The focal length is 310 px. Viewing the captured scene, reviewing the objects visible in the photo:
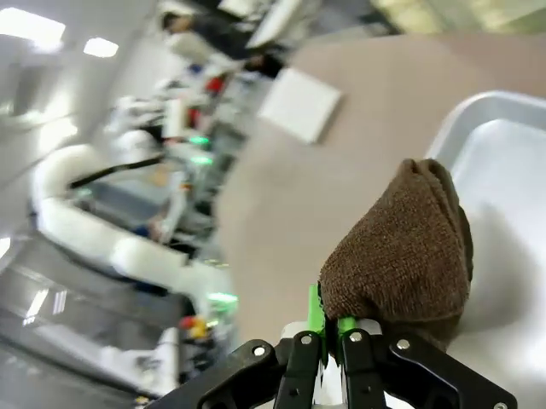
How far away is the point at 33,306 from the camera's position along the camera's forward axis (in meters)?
2.451

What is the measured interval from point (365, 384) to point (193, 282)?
833 millimetres

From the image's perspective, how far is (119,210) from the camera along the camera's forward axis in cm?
503.6

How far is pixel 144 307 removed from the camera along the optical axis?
3462 mm

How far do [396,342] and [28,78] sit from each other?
3198mm

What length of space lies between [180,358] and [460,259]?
1.070m

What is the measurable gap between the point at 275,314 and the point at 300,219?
0.152 meters

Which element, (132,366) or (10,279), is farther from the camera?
(10,279)

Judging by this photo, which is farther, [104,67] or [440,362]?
[104,67]

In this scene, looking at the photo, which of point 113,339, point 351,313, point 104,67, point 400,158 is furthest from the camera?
point 104,67

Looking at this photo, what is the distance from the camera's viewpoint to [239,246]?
2.232 feet

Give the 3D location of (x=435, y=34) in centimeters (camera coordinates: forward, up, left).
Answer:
(33.7, 24.9, -23.1)

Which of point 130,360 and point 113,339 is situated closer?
point 130,360

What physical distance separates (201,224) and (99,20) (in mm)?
2855

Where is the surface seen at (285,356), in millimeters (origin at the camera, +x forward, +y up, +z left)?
(99, -49, -6)

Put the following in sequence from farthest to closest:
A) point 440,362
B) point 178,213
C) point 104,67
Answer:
point 104,67
point 178,213
point 440,362

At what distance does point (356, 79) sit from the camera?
19.39 inches

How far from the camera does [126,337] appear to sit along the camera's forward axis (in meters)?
2.990

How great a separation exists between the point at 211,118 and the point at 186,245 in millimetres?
1044

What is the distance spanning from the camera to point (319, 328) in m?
0.112

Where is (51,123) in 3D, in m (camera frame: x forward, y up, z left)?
(2.995, 1.091, 2.605)

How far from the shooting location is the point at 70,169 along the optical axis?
791 mm

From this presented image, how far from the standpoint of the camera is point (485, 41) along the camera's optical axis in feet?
0.835
